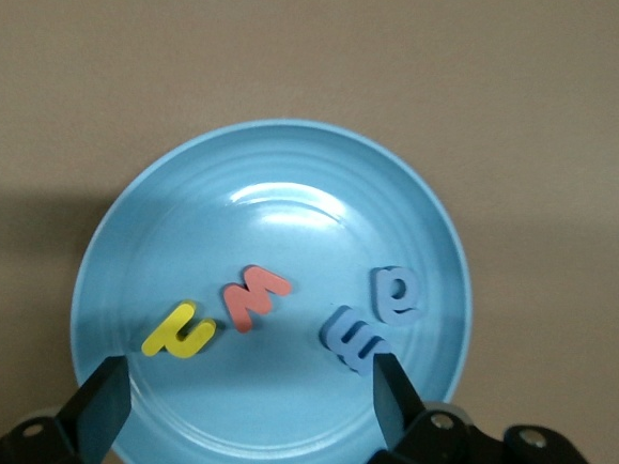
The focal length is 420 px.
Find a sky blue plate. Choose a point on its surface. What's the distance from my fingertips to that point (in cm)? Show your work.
Where the fingertips would meet: pixel (251, 359), depth ≈ 16.4 cm
Sky blue plate: pixel (302, 199), depth ≈ 21.9 cm
Forward = object depth − fingertip depth = 21.9 − 16.4 = 5.5 cm
Right of the fingertips ≈ 2.3 cm
Down from the fingertips ≈ -6.5 cm
Distance = √(forward² + right² + down²) = √(5.5² + 2.3² + (-6.5)²) = 8.8 cm
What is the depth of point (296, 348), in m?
0.223
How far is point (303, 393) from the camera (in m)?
0.224
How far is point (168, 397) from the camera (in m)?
0.211
